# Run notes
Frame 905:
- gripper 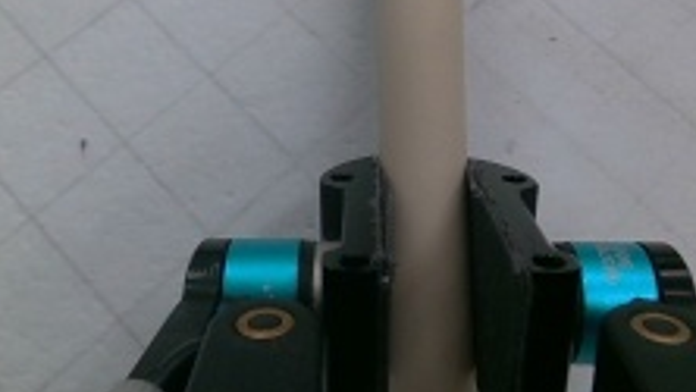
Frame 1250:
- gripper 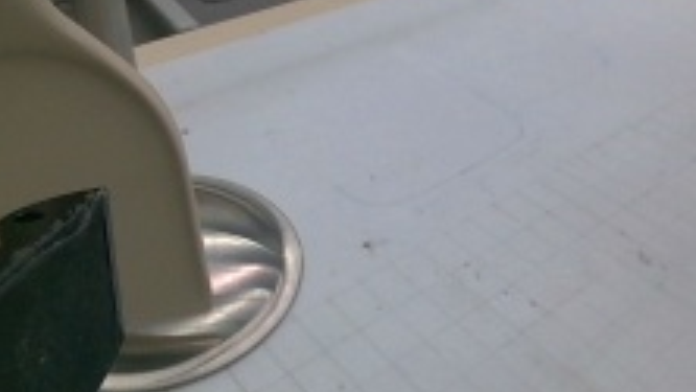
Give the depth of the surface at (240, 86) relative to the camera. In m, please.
approximately 0.485 meters

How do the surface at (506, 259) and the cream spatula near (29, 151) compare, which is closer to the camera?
the cream spatula near (29, 151)

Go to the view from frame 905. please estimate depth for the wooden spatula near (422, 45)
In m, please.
approximately 0.099 meters

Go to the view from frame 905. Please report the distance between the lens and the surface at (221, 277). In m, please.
approximately 0.079 meters

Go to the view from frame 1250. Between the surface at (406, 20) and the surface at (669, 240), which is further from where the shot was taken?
the surface at (406, 20)

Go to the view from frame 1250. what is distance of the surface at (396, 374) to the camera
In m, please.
approximately 0.296 meters

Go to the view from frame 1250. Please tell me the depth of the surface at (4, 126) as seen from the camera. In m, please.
approximately 0.199 meters

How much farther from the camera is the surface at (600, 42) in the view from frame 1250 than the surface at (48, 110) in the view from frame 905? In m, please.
0.436 meters

